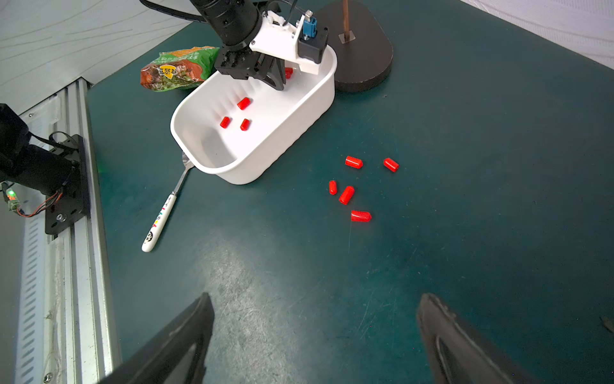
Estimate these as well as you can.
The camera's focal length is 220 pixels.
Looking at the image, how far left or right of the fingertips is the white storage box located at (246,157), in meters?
left by 0.086 meters

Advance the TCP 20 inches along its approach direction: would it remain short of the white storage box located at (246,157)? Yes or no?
no

